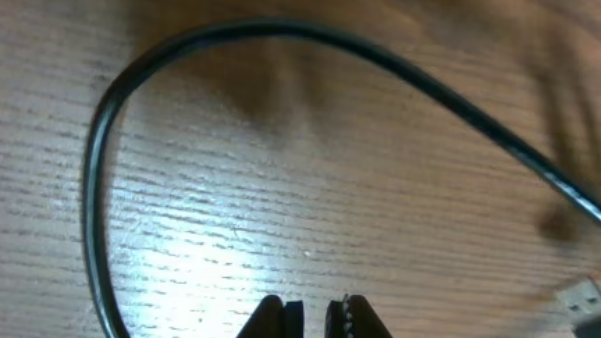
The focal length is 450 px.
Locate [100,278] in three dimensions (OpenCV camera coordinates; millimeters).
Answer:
(-59, 32, 135)

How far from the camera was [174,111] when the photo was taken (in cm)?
12.2

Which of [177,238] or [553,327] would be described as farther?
[553,327]

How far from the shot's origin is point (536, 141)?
14.8 cm

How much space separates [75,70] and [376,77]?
0.261ft

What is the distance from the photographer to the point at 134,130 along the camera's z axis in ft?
0.399

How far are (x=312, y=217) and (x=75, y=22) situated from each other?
8.4 centimetres

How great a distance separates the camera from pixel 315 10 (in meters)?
0.119

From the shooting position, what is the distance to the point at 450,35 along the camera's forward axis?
0.129 m

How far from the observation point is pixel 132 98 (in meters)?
0.119

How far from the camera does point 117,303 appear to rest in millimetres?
140

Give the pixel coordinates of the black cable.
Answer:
[270, 29]

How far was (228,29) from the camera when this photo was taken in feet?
0.384

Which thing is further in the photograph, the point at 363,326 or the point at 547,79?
the point at 547,79

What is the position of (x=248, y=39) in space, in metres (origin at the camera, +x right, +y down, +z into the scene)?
(-0.014, -0.034, 0.119)

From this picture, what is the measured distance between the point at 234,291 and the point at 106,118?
2.60 inches

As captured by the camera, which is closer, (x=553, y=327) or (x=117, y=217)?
(x=117, y=217)
